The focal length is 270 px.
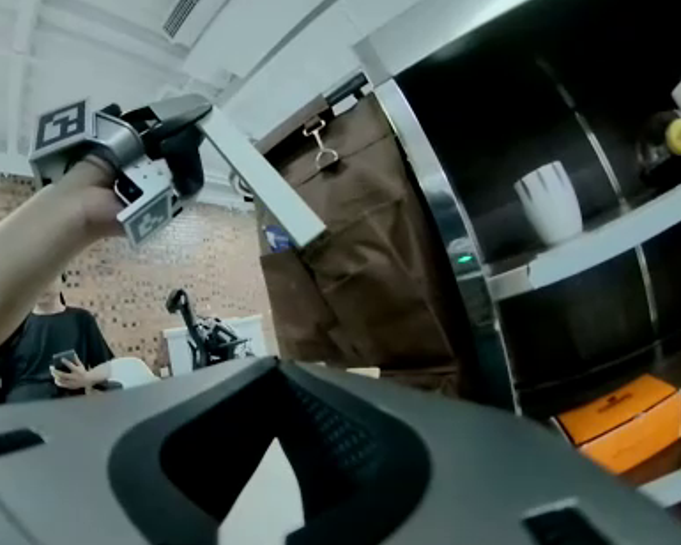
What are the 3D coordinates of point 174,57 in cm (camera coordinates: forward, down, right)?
(153.5, -183.8, -137.4)

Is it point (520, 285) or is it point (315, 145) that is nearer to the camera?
point (520, 285)

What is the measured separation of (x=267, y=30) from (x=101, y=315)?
112.17 inches

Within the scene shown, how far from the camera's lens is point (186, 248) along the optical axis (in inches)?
111.00

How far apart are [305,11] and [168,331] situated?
3.000 m

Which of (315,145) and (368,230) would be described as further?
(315,145)

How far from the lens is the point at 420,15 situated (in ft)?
0.731

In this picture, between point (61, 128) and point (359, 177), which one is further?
point (359, 177)

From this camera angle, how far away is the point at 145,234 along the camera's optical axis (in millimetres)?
200

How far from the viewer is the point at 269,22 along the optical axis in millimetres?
1277

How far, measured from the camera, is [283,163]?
0.365 m

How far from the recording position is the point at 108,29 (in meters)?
0.996

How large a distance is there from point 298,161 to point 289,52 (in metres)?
2.205

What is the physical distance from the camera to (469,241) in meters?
0.240

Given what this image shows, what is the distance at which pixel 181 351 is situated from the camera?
2191 millimetres

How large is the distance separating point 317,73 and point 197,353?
2.789 meters

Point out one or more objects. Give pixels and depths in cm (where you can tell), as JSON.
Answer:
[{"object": "box", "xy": [267, 195]}, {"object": "pocket", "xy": [361, 252], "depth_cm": 26.4}]

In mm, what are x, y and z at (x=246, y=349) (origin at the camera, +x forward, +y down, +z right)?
(2387, 740, -844)
